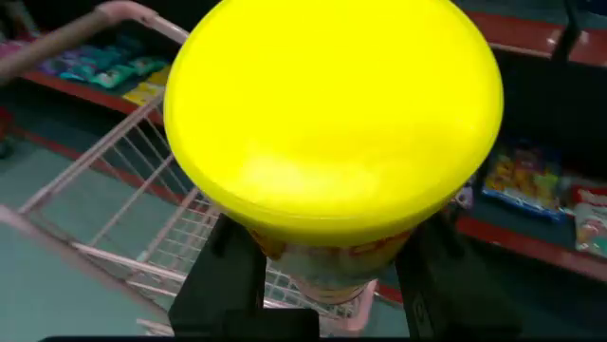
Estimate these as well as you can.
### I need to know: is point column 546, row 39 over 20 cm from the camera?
yes

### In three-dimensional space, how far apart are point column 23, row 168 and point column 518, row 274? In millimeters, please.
Close to 2101 mm.

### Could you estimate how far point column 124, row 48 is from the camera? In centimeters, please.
Maybe 111.9 cm.

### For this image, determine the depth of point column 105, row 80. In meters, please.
It's about 0.993 m away.

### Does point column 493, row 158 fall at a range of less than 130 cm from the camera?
yes

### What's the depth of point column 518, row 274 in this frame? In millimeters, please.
It's roughly 999 mm from the lens.

